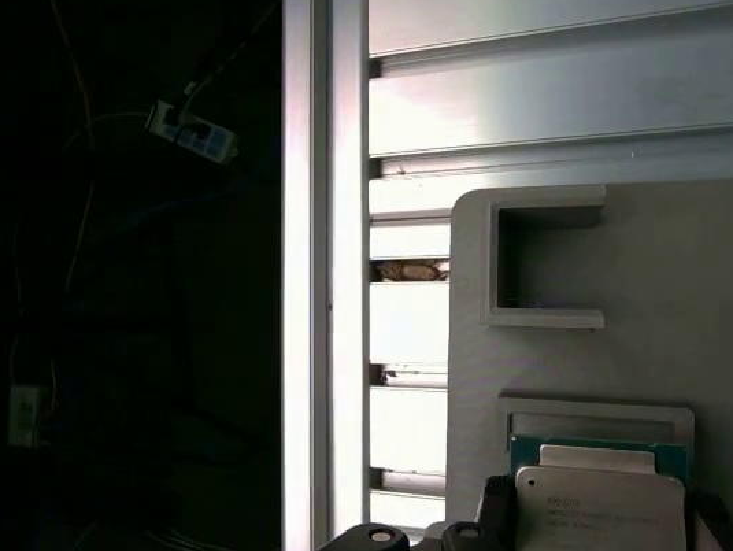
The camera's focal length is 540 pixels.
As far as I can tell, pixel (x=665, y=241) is fifteen centimetres from the camera.
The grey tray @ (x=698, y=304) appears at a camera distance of fourteen centimetres.
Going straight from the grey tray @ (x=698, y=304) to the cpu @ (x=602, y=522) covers six centimetres.
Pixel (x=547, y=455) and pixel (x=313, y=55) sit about fifteen centimetres from each other.
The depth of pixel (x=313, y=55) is eighteen centimetres.
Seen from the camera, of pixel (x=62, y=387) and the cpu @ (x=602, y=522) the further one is pixel (x=62, y=387).
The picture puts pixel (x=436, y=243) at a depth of seventeen centimetres.
